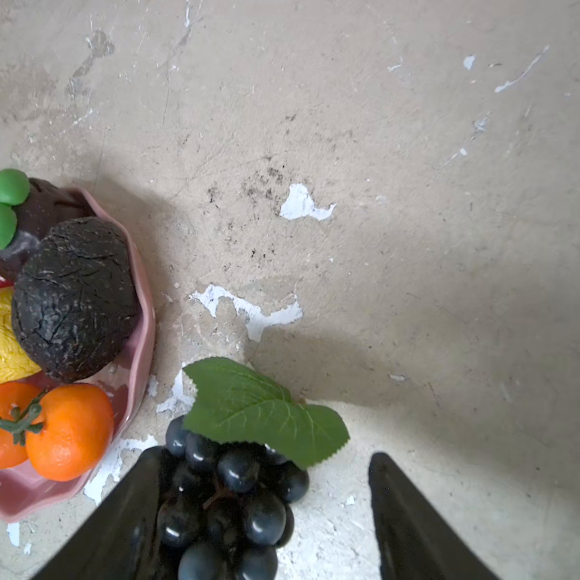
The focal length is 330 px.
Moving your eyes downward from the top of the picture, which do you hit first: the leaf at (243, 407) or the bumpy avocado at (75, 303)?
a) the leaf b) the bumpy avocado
b) the bumpy avocado
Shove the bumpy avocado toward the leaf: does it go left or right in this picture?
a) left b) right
b) right
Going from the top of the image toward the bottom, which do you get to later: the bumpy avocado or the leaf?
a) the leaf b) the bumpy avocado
a) the leaf
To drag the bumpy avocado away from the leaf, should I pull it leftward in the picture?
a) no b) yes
b) yes
